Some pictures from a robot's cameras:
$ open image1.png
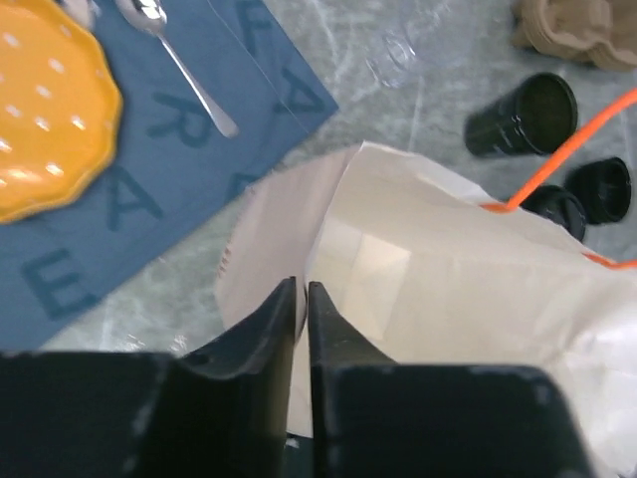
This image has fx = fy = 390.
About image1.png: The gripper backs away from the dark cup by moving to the left.
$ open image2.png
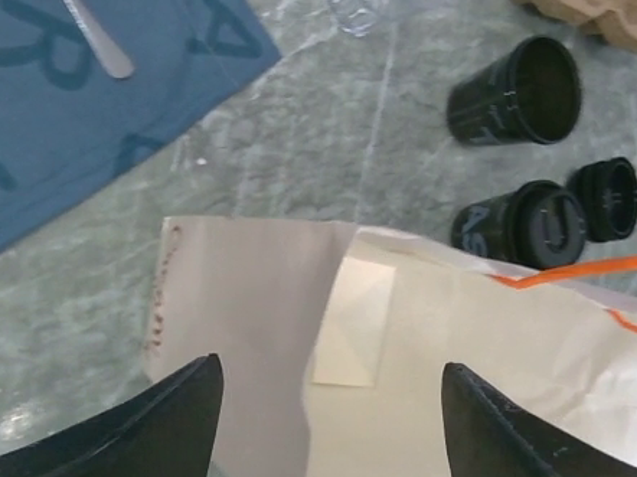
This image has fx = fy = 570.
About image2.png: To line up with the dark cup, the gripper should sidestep right.
